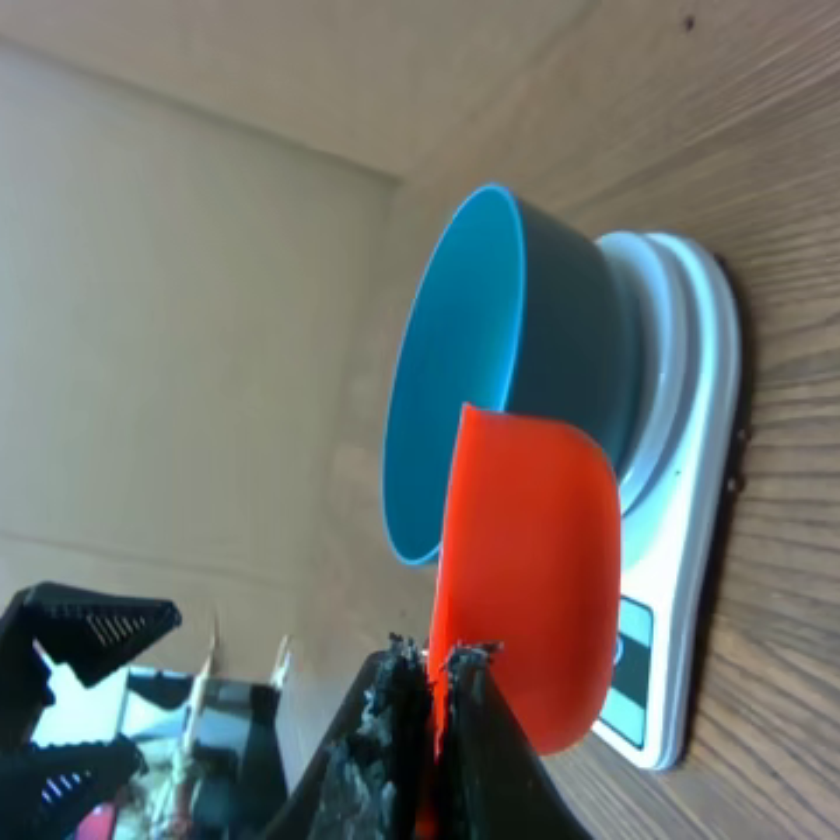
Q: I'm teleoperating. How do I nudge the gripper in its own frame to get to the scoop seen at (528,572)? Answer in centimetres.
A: right: 1.2 centimeters, then up: 0.1 centimeters, then forward: 2.4 centimeters
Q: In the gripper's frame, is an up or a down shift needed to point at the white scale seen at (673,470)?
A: down
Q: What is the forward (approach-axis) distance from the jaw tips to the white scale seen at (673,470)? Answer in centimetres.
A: ~18.8 centimeters
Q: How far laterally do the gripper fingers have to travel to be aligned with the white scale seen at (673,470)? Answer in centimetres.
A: right: 8.7 centimeters
